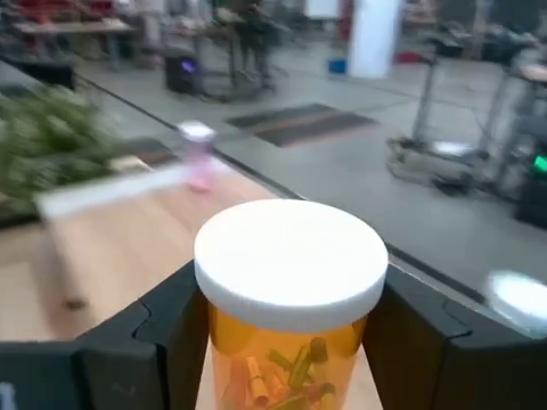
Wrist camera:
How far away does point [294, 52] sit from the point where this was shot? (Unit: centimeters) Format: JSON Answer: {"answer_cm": 584.3}
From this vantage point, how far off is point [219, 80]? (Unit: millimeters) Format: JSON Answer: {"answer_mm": 5153}
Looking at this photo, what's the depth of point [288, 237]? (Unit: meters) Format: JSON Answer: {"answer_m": 0.088}
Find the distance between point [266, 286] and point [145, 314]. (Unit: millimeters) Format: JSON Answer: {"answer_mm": 24}
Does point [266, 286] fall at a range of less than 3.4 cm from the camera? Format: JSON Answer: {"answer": false}
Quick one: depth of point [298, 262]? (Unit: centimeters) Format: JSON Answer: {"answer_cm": 8.1}
